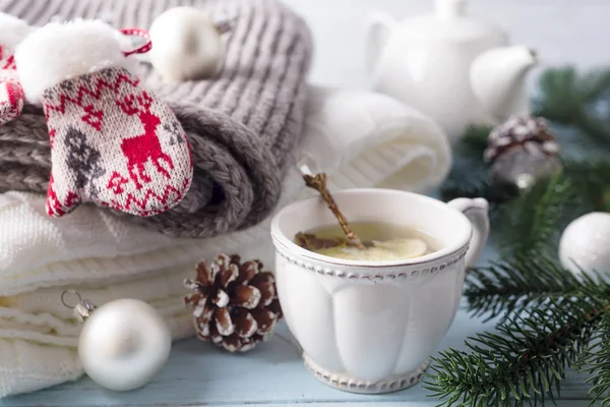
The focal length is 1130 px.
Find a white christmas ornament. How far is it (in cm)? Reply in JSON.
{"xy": [122, 343], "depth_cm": 52.9}
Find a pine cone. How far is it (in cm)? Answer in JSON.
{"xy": [233, 302], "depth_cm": 57.7}
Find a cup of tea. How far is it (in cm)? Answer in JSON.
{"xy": [375, 293], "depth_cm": 51.0}
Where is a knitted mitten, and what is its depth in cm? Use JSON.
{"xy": [103, 122], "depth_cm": 52.4}
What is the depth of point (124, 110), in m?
0.525
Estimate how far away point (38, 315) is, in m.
0.548
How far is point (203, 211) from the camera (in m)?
0.559
